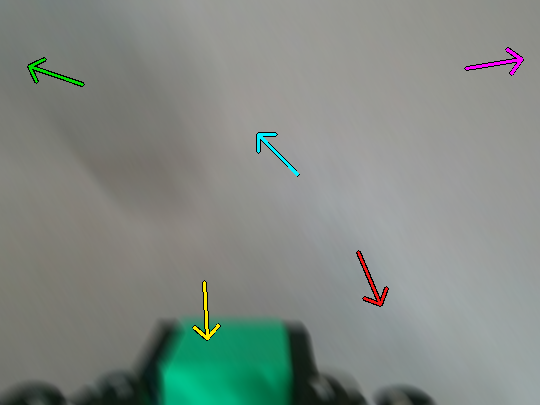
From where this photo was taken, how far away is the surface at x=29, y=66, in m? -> approximately 0.205 m
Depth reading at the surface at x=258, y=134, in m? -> approximately 0.227 m
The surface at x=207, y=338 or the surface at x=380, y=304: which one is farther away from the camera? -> the surface at x=380, y=304
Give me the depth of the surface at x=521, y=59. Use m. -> approximately 0.239 m
